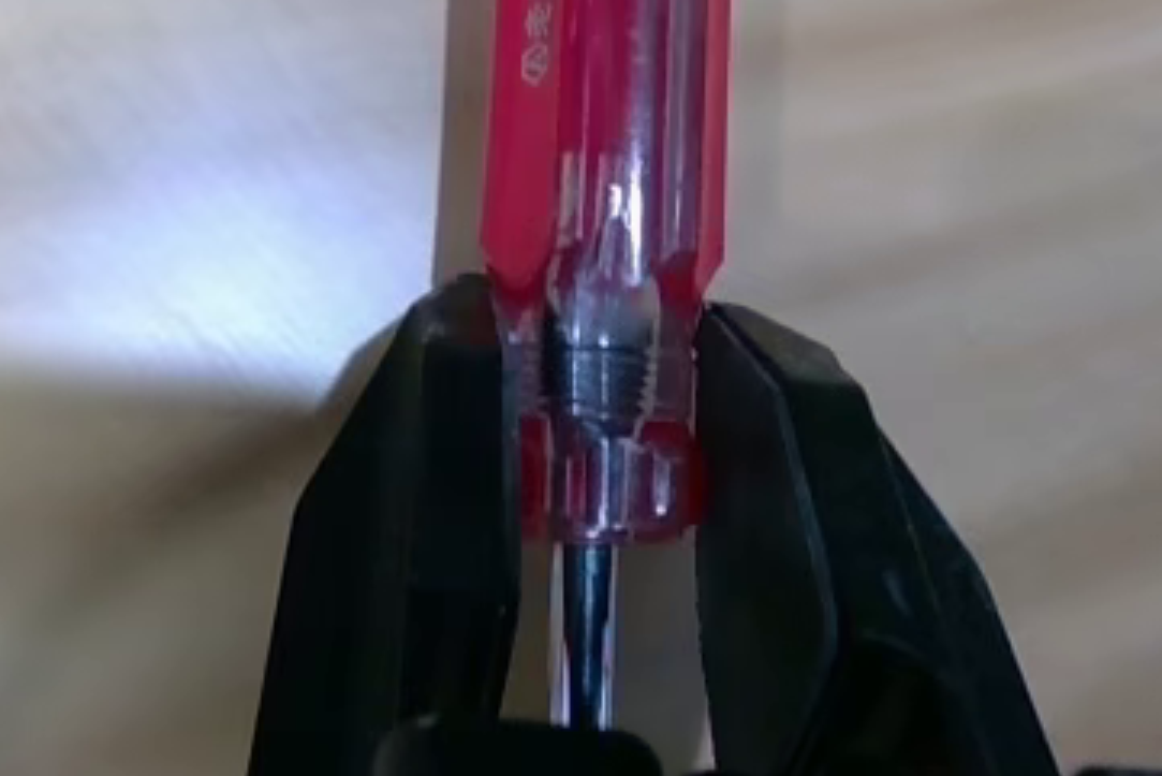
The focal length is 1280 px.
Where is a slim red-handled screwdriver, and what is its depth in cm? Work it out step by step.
Pixel: (609, 40)
Opposite edges: (488, 168), (723, 175)
Apparent size = √((723 - 488)² + (175 - 168)²) = 235 px
True size ≈ 2.1 cm
Depth = focal length · true size / apparent size = 1280 · 2.1 / 235 = 11.4 cm
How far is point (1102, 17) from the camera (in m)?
0.14
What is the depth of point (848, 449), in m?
0.09
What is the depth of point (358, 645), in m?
0.07
